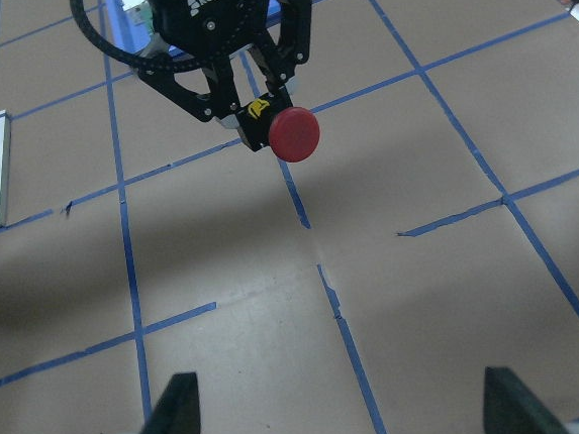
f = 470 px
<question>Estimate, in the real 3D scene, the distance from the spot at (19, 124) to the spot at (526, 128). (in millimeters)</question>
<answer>794 millimeters</answer>
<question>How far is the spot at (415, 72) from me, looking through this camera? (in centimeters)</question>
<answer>68.3 centimeters</answer>
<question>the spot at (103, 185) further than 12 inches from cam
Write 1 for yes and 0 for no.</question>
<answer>1</answer>
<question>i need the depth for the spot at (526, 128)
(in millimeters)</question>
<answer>594 millimeters</answer>
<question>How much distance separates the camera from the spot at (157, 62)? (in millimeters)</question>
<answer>302 millimeters</answer>
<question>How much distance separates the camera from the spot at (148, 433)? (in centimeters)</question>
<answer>11.4 centimeters</answer>
